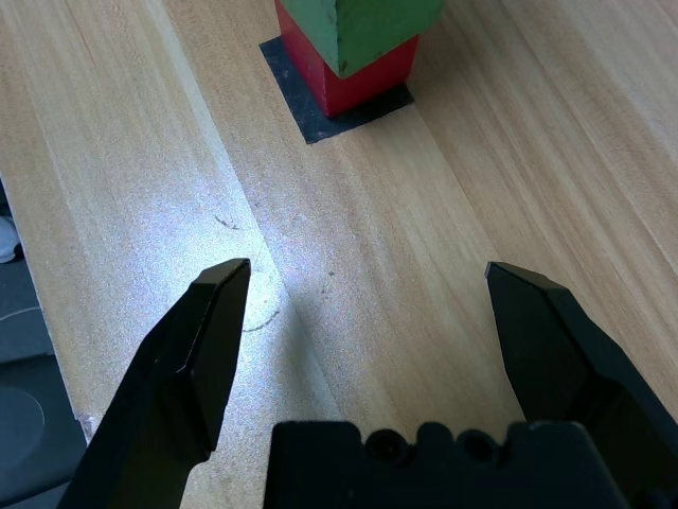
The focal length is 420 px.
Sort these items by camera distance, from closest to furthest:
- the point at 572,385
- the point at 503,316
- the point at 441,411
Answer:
1. the point at 572,385
2. the point at 503,316
3. the point at 441,411

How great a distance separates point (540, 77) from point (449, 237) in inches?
3.23

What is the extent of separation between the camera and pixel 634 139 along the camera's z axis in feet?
0.554

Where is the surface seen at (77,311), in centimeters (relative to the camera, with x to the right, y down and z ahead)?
(-9.8, 2.2, 15.9)

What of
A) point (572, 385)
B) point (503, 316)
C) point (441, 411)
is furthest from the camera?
point (441, 411)

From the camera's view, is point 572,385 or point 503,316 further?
point 503,316

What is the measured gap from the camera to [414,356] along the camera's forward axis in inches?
6.07

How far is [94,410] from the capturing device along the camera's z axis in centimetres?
15.0

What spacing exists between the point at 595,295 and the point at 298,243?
0.376 ft

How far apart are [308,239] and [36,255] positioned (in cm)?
10.8

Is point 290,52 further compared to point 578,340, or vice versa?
point 290,52

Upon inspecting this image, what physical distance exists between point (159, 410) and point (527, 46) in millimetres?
197

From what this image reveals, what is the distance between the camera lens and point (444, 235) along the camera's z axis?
0.164 meters

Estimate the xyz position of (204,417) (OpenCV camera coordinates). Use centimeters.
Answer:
(-2.7, 3.4, 8.6)

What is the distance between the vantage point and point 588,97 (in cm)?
17.4

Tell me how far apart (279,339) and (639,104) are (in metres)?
0.176

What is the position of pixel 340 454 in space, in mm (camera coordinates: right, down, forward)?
(1, 29, 60)

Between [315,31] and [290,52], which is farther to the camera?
[290,52]

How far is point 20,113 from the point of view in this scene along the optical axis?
0.586ft

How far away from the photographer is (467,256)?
0.533 feet

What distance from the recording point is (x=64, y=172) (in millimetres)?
172

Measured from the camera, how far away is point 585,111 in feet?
0.566

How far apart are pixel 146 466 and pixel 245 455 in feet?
0.288
